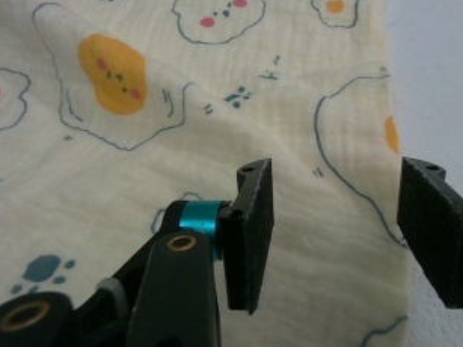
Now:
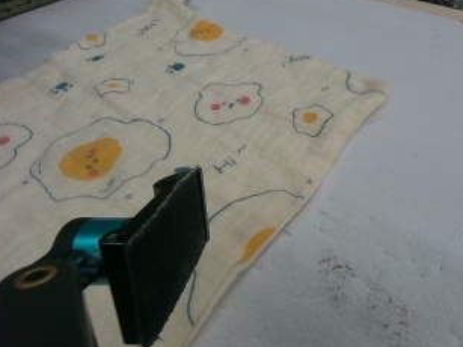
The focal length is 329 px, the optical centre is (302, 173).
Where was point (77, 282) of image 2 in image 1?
on the gripper
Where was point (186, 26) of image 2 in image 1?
out of view
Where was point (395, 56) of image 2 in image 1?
out of view
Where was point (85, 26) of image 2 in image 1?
out of view
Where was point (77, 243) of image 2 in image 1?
on the gripper
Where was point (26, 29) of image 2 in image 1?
out of view
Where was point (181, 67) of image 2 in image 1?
out of view
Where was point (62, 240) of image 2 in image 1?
on the gripper
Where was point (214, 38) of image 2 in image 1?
out of view
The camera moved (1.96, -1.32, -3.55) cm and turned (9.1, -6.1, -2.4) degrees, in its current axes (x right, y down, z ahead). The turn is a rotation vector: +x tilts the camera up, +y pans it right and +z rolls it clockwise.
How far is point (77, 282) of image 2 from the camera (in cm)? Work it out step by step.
Same point in image 1: it moves with the camera, so can't triangulate
Estimated depth ≈ 5.6 cm
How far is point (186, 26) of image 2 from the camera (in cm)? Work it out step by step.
Same point in image 1: out of view, so can't triangulate
Estimated depth ≈ 33.6 cm
